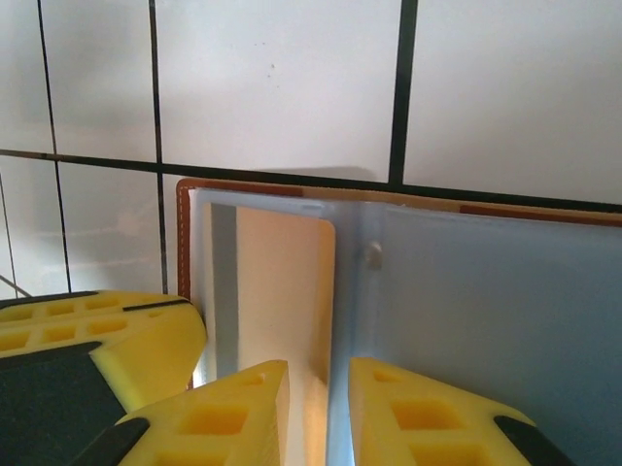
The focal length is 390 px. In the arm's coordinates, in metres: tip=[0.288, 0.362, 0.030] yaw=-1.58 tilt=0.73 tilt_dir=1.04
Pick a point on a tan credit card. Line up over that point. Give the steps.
Tan credit card: at (287, 291)
Going straight down, the gripper lands at: (326, 374)
Error right in the picture ~ -0.013 m
Error up in the picture ~ 0.019 m
Picture right, in the arm's axes = (cos(yaw), sin(yaw)) = (cos(-1.58), sin(-1.58)) = (-0.009, -1.000)
Picture up, in the arm's axes = (-sin(yaw), cos(yaw)) = (1.000, -0.009)
Move = error right * picture right + error up * picture up = -0.013 * (-0.009, -1.000) + 0.019 * (1.000, -0.009) = (0.019, 0.013) m
Goal = tip + move = (0.288, 0.362) + (0.019, 0.013) = (0.307, 0.375) m
Length of the move = sqrt(0.019**2 + 0.013**2) = 0.023 m
Lined up before the move (within 0.02 m)? 0.023 >= 0.02, so no
